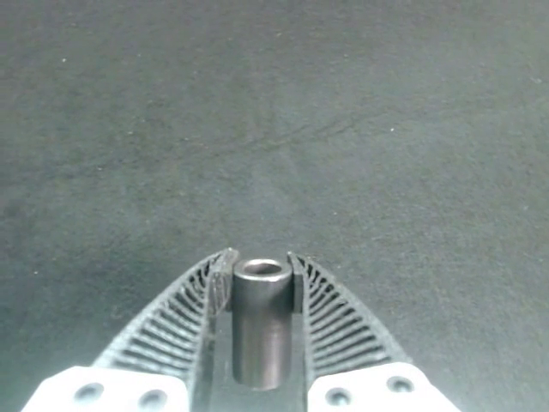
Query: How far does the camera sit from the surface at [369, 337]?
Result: Approx. 3.6 inches
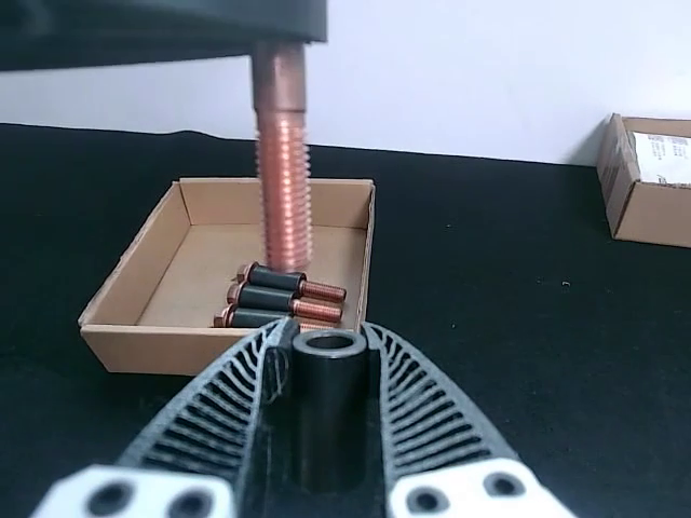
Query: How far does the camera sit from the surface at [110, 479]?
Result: Approx. 2.9 inches
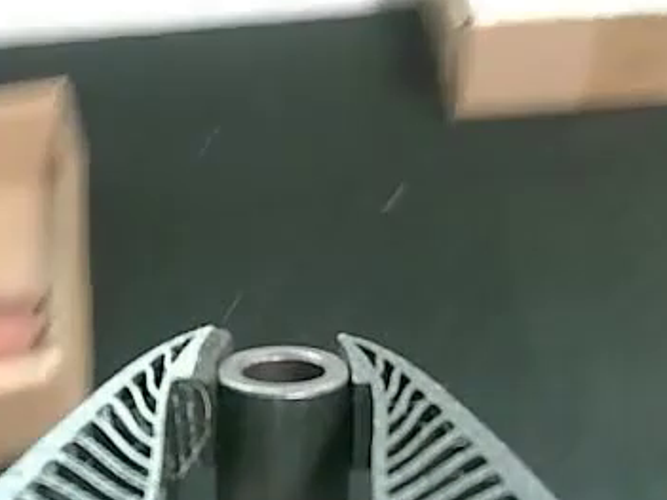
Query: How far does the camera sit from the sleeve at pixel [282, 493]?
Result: Approx. 4.9 inches
